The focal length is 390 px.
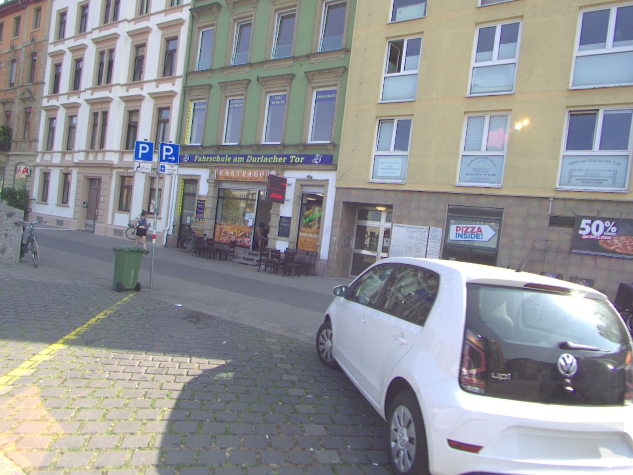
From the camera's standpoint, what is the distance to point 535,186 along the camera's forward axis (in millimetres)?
11168

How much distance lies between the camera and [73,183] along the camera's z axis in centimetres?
2426

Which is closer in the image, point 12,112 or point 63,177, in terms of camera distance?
point 63,177

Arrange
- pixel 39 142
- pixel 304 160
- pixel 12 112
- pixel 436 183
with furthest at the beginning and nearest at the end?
pixel 12 112
pixel 39 142
pixel 304 160
pixel 436 183

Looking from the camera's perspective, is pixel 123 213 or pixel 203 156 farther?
pixel 123 213

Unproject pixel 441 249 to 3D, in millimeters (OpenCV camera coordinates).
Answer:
(3984, 366, 12361)

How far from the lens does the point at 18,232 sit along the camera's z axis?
9.82 m

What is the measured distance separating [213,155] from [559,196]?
13730 millimetres

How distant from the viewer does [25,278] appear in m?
8.11

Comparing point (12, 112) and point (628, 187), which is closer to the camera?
point (628, 187)

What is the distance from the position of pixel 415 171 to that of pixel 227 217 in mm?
10581

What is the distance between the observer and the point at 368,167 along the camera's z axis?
45.7ft

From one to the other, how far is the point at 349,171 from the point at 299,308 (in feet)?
23.0

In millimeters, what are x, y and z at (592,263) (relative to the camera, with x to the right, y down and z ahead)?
(7448, 659, 10437)

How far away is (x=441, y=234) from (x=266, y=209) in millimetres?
12332

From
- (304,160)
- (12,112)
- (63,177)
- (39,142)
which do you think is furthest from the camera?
(12,112)

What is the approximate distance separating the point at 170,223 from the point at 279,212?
21.8ft

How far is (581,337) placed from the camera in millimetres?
2453

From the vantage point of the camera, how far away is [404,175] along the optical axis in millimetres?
13424

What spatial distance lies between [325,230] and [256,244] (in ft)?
13.3

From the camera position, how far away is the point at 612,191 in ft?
33.6

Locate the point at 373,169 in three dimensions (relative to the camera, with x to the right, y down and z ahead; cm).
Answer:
(205, -235, 1403)

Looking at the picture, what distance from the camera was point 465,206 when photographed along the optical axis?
1225cm
